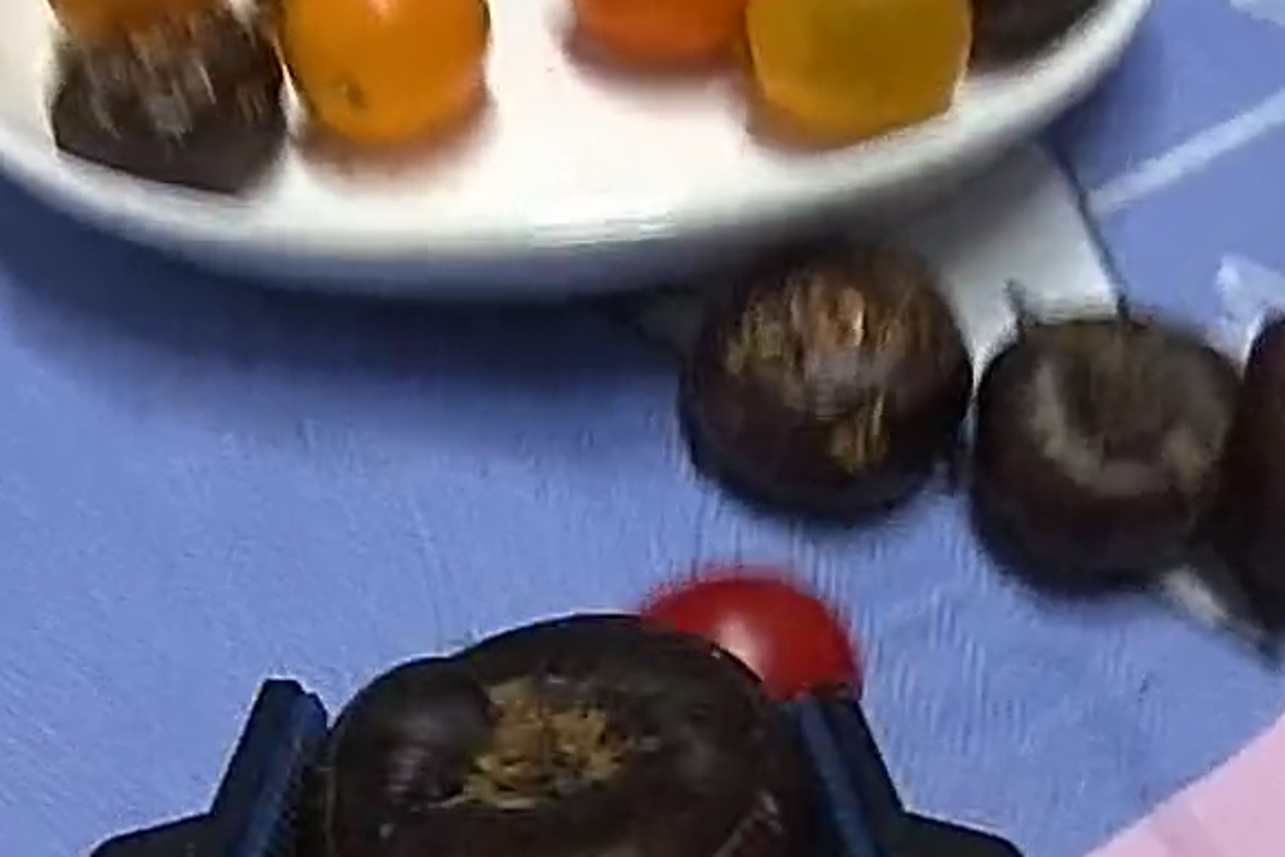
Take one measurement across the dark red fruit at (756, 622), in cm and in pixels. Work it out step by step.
Physical size ≈ 2.3 cm
Edges: (687, 583), (859, 682)
Apparent size = √((859 − 687)² + (682 − 583)²) = 198 px
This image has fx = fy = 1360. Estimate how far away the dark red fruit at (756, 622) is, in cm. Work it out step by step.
Distance from the camera = focal length × physical size / apparent size = 1360 × 2.3 / 198 = 15.8 cm
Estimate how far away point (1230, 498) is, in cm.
16.2
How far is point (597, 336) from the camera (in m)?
0.21
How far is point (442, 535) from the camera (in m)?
0.19
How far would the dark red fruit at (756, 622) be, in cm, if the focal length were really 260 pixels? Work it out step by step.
Distance from the camera = focal length × physical size / apparent size = 260 × 2.3 / 198 = 3.0 cm
